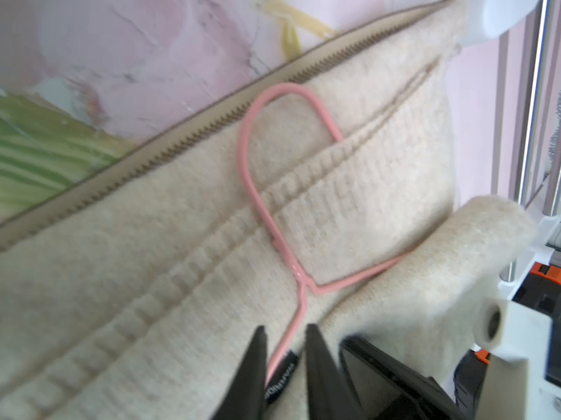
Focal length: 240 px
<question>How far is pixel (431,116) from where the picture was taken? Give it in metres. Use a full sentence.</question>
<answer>From the lens, pixel (431,116) is about 0.149 metres away.</answer>
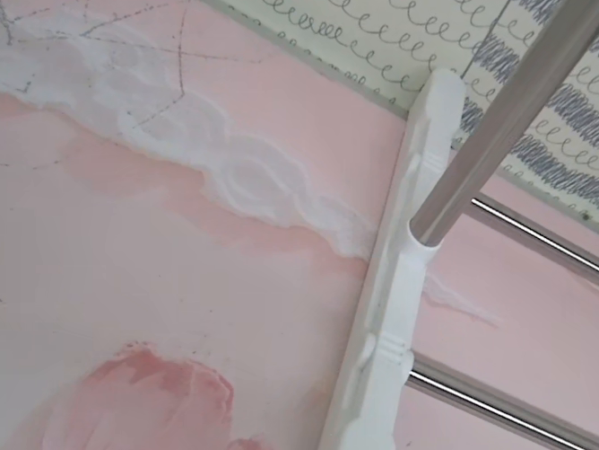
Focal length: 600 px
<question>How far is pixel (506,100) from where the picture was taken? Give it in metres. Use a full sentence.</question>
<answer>From the lens, pixel (506,100) is about 0.296 metres away.</answer>
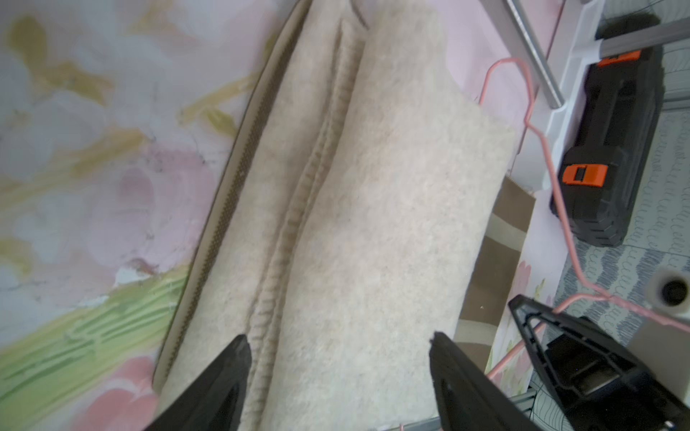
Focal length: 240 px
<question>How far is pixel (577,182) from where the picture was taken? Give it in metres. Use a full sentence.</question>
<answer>From the lens, pixel (577,182) is about 0.448 metres away.</answer>
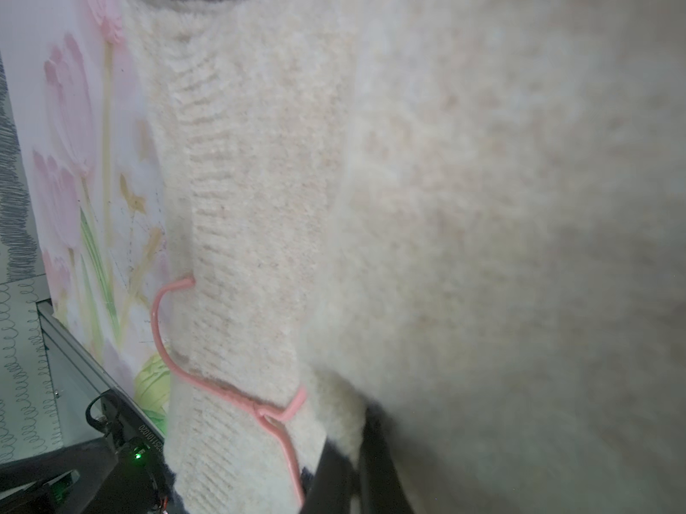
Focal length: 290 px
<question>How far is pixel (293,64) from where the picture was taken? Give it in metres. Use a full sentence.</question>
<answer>From the lens, pixel (293,64) is about 0.086 metres away.</answer>
